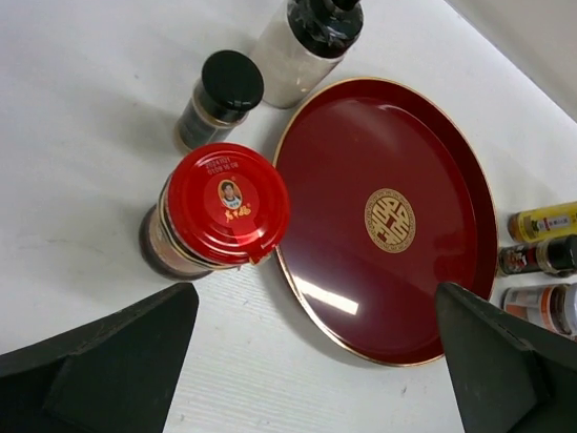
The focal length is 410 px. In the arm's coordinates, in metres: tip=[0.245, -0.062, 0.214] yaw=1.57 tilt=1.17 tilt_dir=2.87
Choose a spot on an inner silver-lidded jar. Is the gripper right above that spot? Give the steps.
Inner silver-lidded jar: pixel (560, 304)
Going straight down, the gripper lands at: (181, 315)
Error right in the picture ≈ 0.391 m
Error up in the picture ≈ 0.018 m
Picture right, in the arm's axes = (cos(yaw), sin(yaw)) = (cos(1.57), sin(1.57)) = (0.001, 1.000)
Picture up, in the arm's axes = (-sin(yaw), cos(yaw)) = (-1.000, 0.001)
Move = error right * picture right + error up * picture up = 0.391 * (0.001, 1.000) + 0.018 * (-1.000, 0.001) = (-0.018, 0.391) m
New position = tip + move = (0.245, -0.062) + (-0.018, 0.391) = (0.227, 0.329) m
Distance to move = sqrt((-0.018)^2 + 0.391^2) = 0.391 m
Lined up (within 0.02 m)? 0.391 >= 0.02, so no
